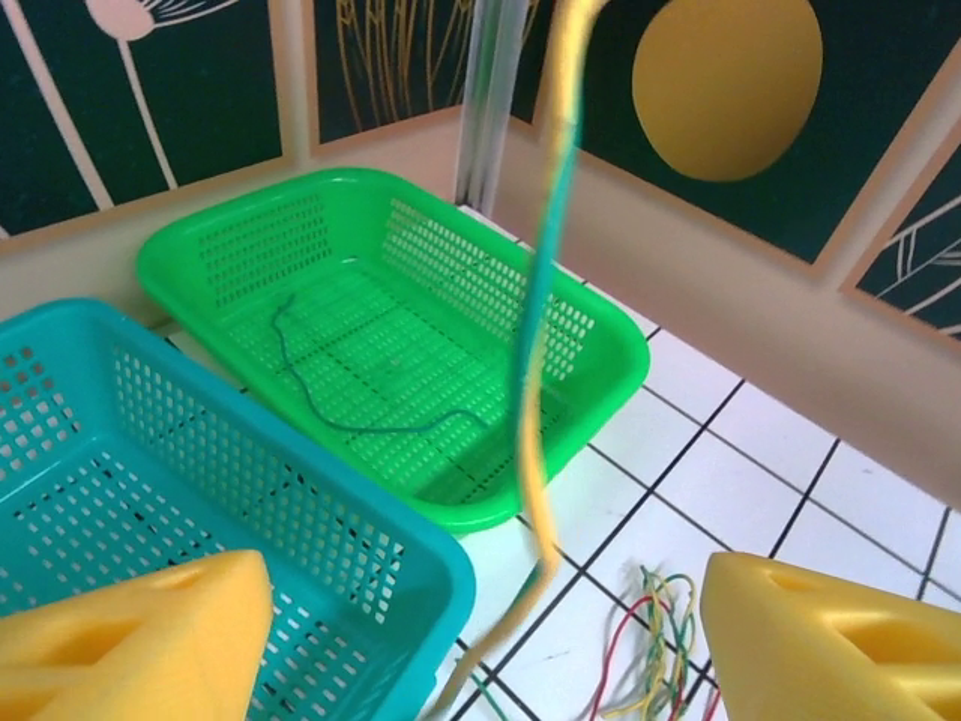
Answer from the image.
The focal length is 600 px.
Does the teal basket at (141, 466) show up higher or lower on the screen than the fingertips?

higher

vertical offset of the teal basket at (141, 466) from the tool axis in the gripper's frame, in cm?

18.8 centimetres down

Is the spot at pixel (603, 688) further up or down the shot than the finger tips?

down

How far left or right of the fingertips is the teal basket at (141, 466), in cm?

25.0 centimetres to the left

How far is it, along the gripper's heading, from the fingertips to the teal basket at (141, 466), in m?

approximately 0.284 metres

